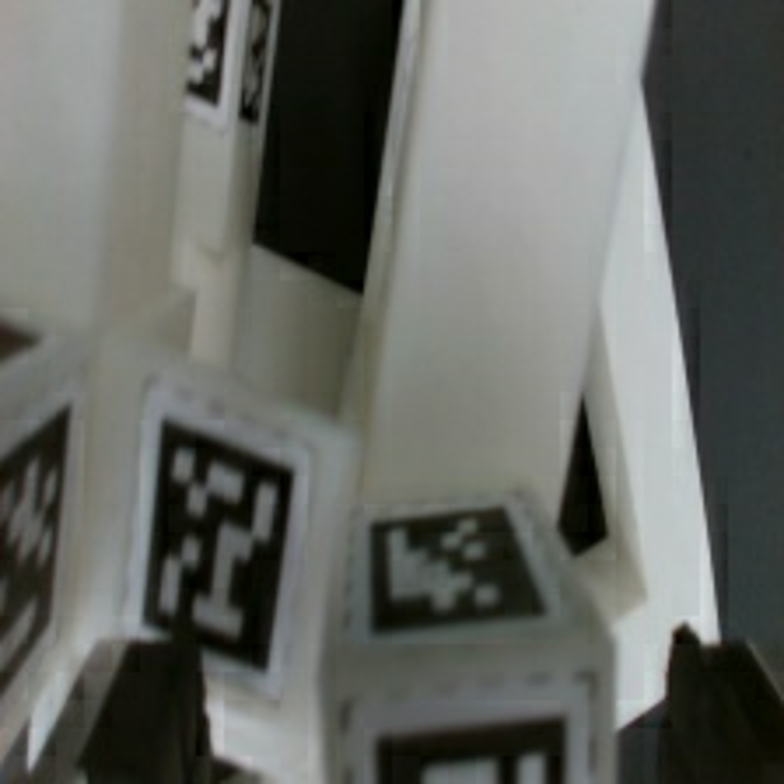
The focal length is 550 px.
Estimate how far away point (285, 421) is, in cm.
8.6
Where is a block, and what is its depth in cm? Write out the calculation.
Pixel: (467, 642)
Edge pixels: (330, 640), (607, 640)
Size in pixels = 607 − 330 = 277 px
Actual size ≈ 3.0 cm
Distance = focal length × actual size ÷ size in pixels = 550 × 3.0 ÷ 277 = 6.0 cm
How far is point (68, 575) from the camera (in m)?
0.085
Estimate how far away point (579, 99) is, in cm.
8.1
